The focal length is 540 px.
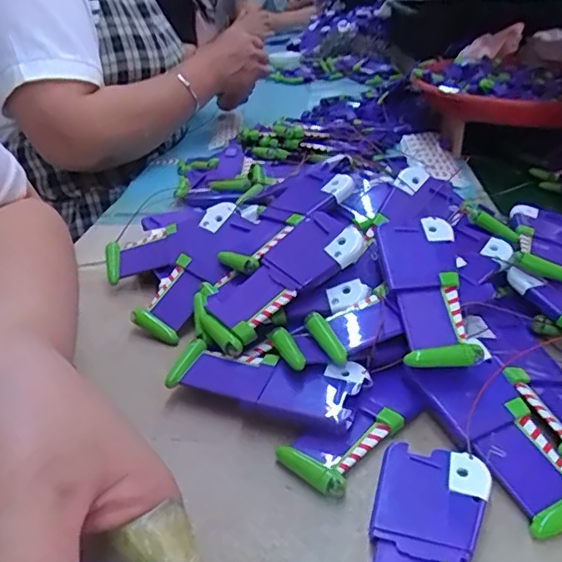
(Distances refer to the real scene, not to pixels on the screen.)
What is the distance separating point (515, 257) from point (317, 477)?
22.0cm

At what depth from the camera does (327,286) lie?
363 mm

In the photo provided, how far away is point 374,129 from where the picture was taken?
84.5cm

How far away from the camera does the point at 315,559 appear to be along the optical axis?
0.820ft

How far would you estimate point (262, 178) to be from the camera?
23.28 inches

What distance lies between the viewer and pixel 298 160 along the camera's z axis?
0.627m

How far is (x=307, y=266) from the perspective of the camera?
0.375 metres

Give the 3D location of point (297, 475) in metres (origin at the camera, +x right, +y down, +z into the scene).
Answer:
(0.009, 0.105, 0.290)

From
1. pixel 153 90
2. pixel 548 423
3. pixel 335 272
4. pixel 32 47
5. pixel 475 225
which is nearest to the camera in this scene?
pixel 548 423

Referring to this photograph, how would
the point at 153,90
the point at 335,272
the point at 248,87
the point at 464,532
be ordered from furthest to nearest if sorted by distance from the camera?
the point at 248,87 > the point at 153,90 > the point at 335,272 > the point at 464,532

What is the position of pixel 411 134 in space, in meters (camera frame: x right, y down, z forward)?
(0.189, -0.212, 0.783)

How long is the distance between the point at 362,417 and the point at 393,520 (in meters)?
0.073

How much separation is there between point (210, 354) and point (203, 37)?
1.359 m

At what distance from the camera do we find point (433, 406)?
0.309 metres

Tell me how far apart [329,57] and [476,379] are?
1.148m

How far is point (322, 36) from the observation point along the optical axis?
165.2cm

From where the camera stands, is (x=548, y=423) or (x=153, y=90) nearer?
(x=548, y=423)

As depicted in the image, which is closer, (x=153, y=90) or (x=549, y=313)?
(x=549, y=313)

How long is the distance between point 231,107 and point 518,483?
32.03 inches

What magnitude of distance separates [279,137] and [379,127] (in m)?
0.255

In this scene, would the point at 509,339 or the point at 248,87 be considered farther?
the point at 248,87

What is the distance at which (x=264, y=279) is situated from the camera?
380mm

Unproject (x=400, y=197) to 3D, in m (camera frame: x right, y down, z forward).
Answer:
(0.093, -0.065, 0.421)
